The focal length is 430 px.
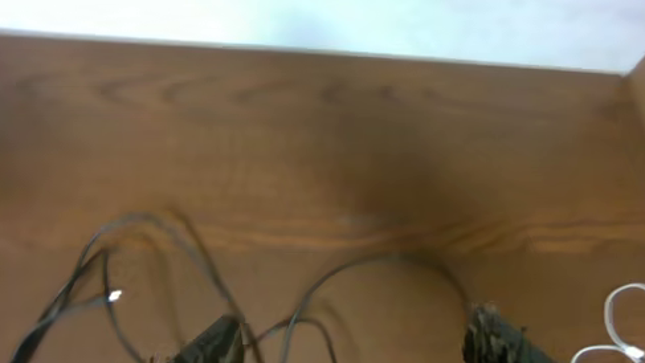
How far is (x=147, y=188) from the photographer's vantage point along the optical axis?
589mm

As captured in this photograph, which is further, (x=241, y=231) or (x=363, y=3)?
(x=363, y=3)

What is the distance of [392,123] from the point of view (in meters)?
0.677

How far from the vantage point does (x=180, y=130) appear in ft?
2.096

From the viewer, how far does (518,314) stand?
54.1cm

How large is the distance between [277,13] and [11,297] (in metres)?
0.512

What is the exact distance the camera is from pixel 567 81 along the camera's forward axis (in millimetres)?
760

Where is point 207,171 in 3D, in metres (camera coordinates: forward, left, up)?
(0.610, 0.159, 0.013)

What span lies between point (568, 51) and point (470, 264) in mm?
435

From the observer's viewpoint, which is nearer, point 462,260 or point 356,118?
point 462,260

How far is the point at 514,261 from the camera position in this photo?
1.898ft

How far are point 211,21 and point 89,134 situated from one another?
9.66 inches

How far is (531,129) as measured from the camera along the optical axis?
697 mm

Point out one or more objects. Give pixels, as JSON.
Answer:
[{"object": "white cable", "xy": [636, 355]}]

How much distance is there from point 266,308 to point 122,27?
49.0cm

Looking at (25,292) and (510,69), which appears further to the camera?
(510,69)

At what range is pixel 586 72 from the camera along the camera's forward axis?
772 mm

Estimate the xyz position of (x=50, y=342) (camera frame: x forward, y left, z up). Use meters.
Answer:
(0.488, 0.304, -0.181)
